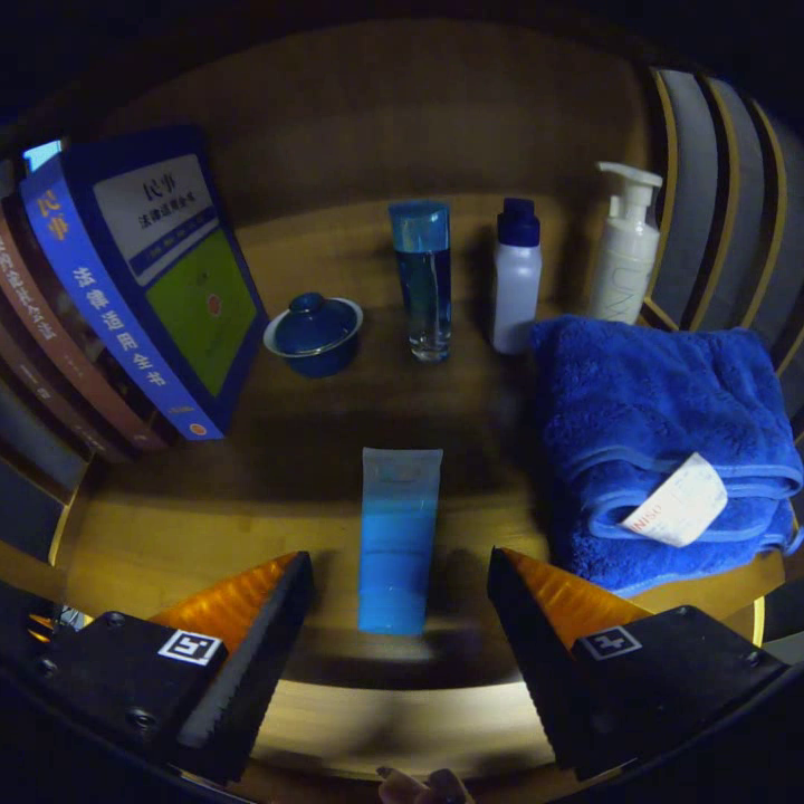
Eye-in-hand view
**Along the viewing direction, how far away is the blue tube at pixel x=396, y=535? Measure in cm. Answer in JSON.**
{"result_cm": 17.7}

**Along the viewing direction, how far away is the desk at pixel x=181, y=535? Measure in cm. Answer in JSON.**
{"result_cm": 19.4}

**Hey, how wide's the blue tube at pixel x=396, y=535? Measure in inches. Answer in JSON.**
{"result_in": 1.5}

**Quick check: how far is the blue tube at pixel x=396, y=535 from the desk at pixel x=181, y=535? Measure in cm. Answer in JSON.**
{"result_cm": 14.2}

